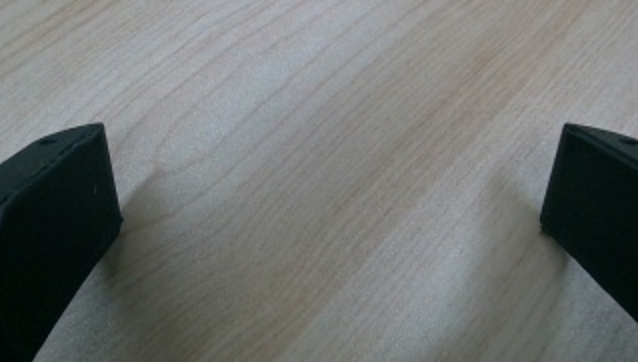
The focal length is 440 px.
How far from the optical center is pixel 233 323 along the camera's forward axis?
0.09m

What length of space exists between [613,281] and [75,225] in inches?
3.51

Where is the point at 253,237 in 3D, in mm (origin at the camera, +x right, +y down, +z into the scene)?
(-14, 12, 95)

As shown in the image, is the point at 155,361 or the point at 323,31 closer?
the point at 155,361

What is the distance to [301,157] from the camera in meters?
0.10

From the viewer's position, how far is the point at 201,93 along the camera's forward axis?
105 mm

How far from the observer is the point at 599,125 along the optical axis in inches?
4.24

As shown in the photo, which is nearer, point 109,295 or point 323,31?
point 109,295

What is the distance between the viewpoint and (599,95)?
0.11 m

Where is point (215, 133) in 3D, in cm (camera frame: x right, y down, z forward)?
(-2.5, -1.1, 10.2)

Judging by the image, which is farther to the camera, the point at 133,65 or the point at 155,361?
the point at 133,65

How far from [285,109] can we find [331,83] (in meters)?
0.01

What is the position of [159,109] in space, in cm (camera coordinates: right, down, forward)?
(-3.9, -1.8, 10.3)

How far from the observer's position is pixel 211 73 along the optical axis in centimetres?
10.7

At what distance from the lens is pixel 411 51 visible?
0.11 metres

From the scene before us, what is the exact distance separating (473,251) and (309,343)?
4.0cm

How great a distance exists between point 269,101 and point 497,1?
7.0cm

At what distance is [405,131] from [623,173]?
4.6 centimetres

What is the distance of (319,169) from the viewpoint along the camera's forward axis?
0.10 metres

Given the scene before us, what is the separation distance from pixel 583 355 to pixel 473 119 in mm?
55

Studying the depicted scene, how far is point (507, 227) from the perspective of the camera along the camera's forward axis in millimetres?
98
